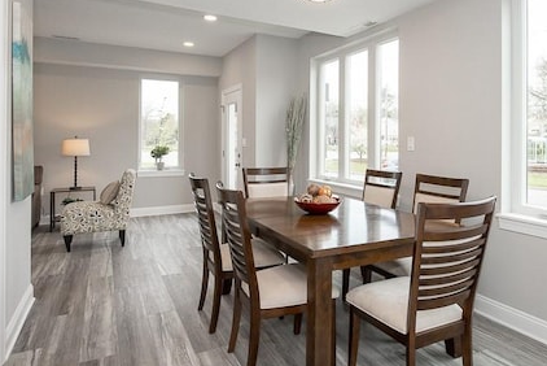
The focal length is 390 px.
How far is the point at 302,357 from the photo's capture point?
2375 mm

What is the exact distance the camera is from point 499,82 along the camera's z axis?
2526 mm

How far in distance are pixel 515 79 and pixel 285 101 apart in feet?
10.9

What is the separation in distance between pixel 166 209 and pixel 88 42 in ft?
9.61

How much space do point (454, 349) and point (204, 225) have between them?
5.90ft

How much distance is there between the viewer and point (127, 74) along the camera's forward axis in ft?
21.9

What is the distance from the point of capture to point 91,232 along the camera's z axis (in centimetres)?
527

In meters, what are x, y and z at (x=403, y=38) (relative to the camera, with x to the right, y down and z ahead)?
(1.24, -1.37, 3.42)

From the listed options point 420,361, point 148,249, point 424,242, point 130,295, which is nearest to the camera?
point 424,242

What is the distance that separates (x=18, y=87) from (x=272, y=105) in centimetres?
322

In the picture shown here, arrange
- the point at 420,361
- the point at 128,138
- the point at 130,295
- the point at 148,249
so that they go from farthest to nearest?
the point at 128,138
the point at 148,249
the point at 130,295
the point at 420,361

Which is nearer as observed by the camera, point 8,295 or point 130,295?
point 8,295

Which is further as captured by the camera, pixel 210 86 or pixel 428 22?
pixel 210 86

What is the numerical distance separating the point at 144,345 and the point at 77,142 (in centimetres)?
428

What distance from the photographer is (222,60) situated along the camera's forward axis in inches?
269

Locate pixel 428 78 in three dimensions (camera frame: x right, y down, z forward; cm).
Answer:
(136, -92, 317)

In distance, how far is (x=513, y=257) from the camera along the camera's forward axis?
255 cm

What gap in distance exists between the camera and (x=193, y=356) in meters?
2.47

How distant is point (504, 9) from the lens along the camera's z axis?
97.6 inches

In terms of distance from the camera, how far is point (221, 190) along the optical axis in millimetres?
2207

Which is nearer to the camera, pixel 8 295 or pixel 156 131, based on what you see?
pixel 8 295

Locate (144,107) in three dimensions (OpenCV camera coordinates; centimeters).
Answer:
(-217, -133, 688)

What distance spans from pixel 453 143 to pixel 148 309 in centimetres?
272
